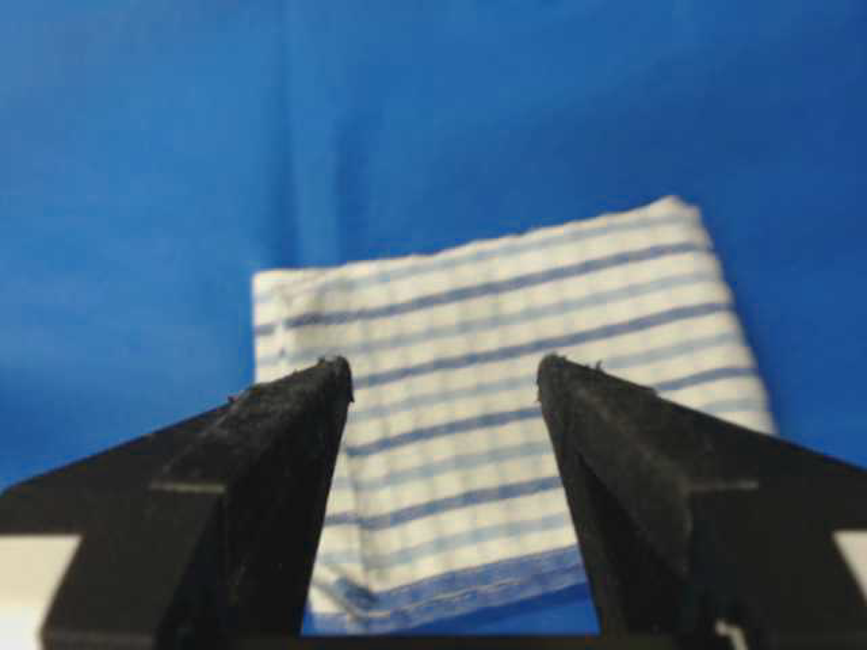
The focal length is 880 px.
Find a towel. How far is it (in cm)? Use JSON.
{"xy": [450, 524], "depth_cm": 31.6}
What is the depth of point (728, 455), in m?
0.092
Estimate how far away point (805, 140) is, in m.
0.377
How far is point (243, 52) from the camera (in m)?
0.439
